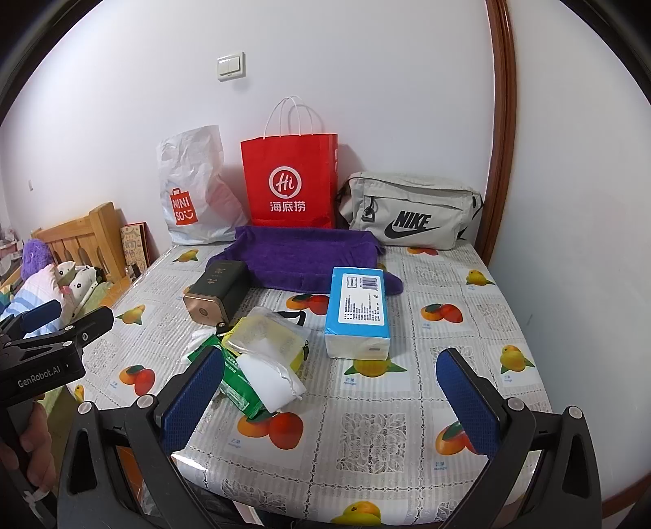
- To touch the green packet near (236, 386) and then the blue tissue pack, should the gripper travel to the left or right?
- Right.
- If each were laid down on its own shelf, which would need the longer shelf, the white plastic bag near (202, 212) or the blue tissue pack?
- The white plastic bag.
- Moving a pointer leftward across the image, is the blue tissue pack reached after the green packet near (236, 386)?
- No.
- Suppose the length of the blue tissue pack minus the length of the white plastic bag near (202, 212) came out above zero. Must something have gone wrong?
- Yes.
